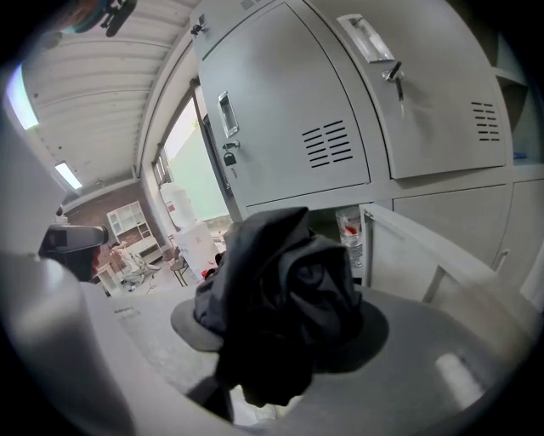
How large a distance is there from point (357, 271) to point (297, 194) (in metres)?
0.274

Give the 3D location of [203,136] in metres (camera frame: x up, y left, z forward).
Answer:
(0.890, 0.799, 1.222)

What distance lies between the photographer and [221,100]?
0.229 m

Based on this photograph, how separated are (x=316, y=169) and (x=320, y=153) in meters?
0.025

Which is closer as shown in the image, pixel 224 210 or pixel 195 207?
pixel 224 210

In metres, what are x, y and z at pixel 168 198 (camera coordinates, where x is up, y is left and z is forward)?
(0.155, 1.003, 1.022)

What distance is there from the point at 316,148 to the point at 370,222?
0.487ft

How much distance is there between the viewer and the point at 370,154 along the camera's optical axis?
15.2cm

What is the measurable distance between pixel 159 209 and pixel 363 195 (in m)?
3.832

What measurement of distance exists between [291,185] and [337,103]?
6.16 inches

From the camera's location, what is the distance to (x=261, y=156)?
24.1 centimetres

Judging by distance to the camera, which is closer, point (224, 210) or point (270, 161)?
point (270, 161)

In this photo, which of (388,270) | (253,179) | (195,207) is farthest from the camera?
(195,207)

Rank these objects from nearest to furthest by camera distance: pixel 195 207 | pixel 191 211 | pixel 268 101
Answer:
pixel 268 101 → pixel 191 211 → pixel 195 207

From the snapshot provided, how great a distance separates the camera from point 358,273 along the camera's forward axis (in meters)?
0.296

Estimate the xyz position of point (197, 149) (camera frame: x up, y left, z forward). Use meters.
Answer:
(0.887, 1.032, 1.480)

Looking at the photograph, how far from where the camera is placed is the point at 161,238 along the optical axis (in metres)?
2.972

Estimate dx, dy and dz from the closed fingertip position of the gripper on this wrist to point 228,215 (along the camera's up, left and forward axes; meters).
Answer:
(0.055, 0.600, 1.543)

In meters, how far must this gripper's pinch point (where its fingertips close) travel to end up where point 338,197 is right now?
0.169

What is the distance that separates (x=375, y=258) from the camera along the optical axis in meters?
0.197

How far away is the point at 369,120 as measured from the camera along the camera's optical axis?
0.438ft

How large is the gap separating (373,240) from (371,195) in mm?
79

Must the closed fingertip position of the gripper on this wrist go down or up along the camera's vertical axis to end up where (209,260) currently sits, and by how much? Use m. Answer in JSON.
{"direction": "down", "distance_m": 0.428}

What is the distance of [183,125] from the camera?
150.4 cm

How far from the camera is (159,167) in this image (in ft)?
7.901

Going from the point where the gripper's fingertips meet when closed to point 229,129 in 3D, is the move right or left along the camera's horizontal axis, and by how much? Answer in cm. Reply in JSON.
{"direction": "left", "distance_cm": 9.5}

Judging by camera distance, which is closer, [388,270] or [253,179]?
[388,270]
